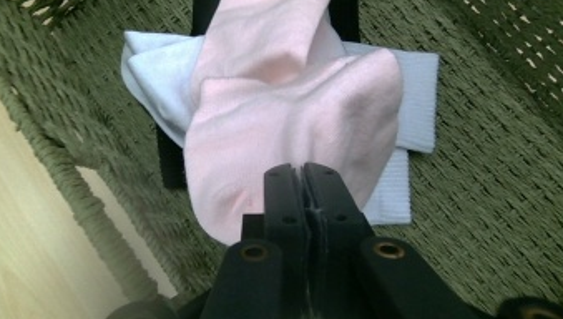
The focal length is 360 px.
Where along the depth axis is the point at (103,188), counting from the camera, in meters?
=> 0.266
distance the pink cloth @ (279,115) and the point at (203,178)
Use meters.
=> 0.040
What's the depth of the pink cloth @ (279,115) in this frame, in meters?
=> 0.143
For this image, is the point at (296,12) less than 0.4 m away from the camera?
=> Yes
